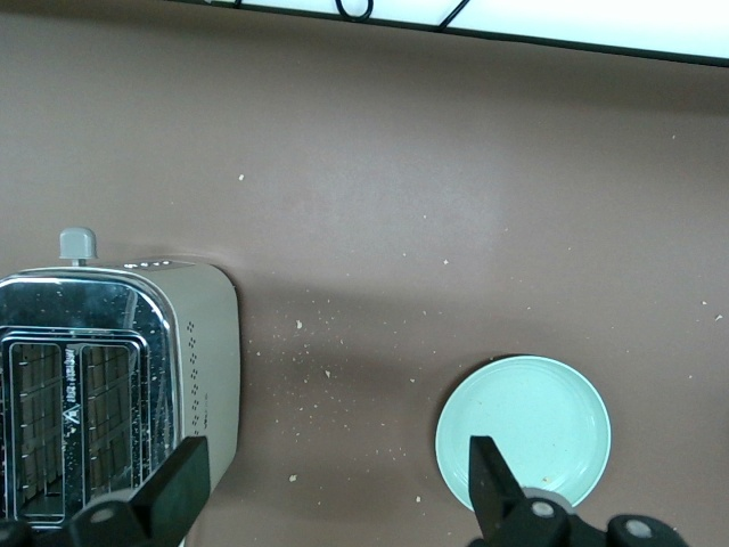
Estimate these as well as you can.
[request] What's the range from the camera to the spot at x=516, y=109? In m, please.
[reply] 0.488 m
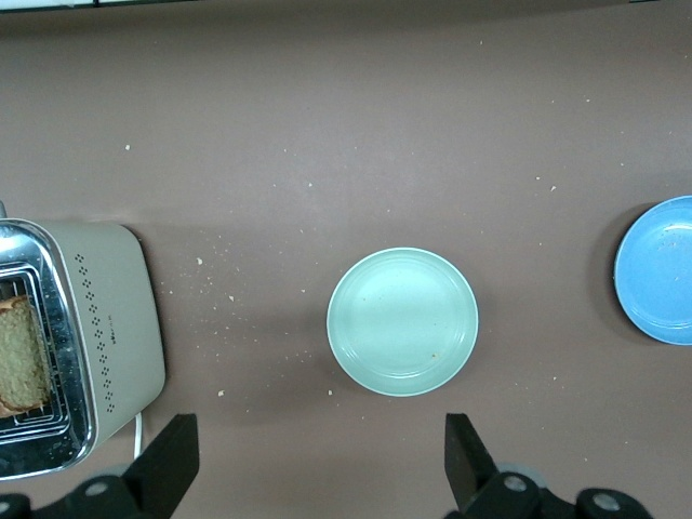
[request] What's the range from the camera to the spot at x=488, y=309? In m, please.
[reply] 0.573 m
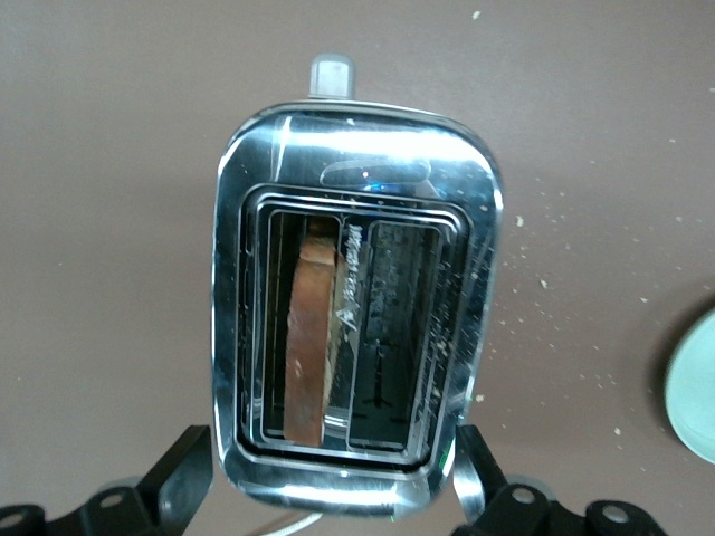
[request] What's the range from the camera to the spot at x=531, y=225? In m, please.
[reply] 0.397 m
